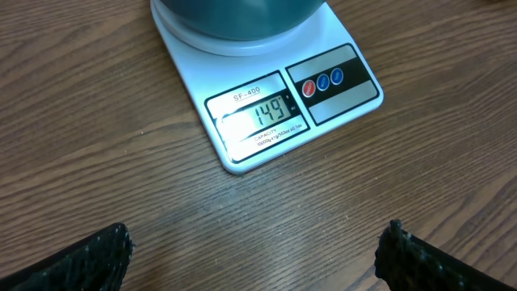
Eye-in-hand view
### Nearest to the fingers out of the scale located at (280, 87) and the display?
Options: the scale | the display
the display

